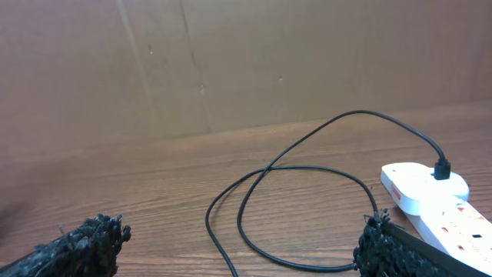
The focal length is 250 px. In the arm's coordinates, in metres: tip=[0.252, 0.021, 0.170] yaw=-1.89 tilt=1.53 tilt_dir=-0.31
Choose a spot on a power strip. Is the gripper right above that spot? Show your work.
Power strip: at (431, 202)
Spot straight below the gripper: below the image
Gap right in the image ≈ 0.181 m
Gap up in the image ≈ 0.140 m
Image right, in the arm's axes = (cos(yaw), sin(yaw)) = (cos(-1.89), sin(-1.89)) = (-0.314, -0.949)
Image up, in the arm's axes = (-sin(yaw), cos(yaw)) = (0.949, -0.314)
Move = gap right × image right + gap up × image up = 0.181 × (-0.314, -0.949) + 0.140 × (0.949, -0.314) = (0.076, -0.216) m
Target = tip + move = (0.252, 0.021) + (0.076, -0.216) = (0.328, -0.195) m
Distance to move = √(0.076² + (-0.216)²) = 0.229 m
Lined up (within 0.02 m)? 0.229 ≥ 0.02, so no
